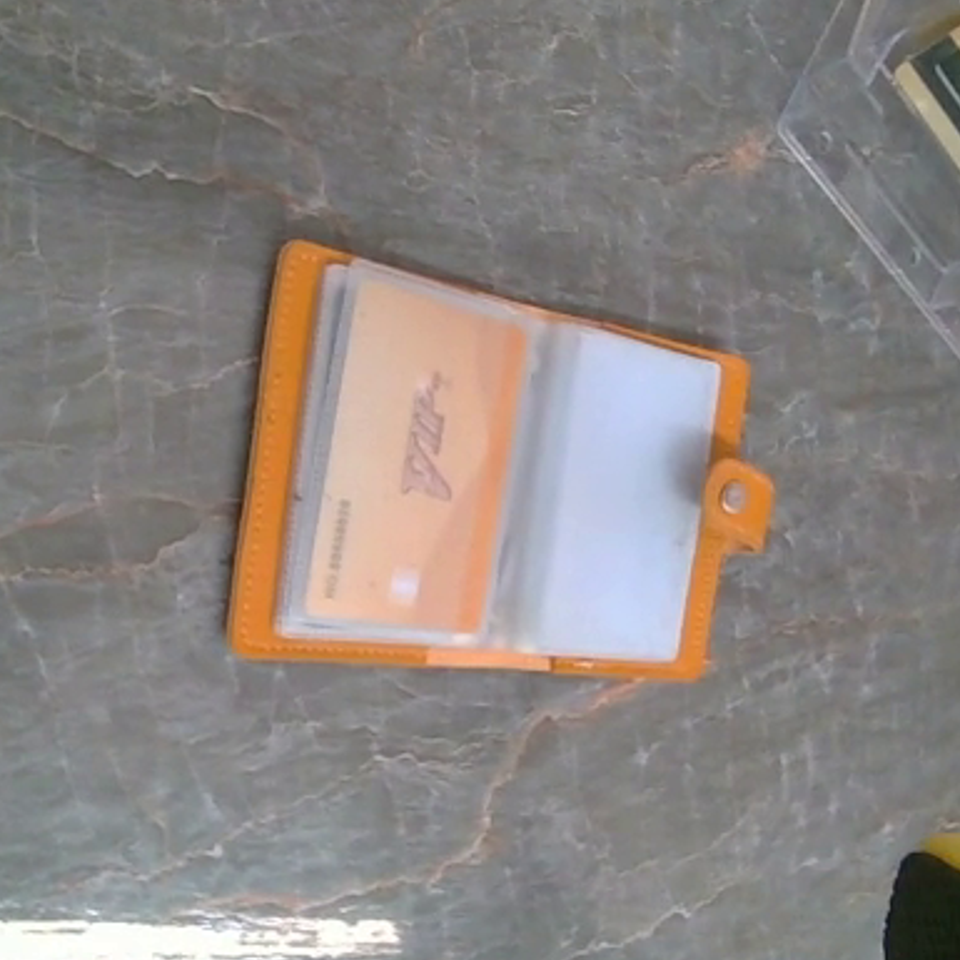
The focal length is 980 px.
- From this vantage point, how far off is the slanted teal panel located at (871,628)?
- No slanted teal panel in this image
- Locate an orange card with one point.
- (412,477)
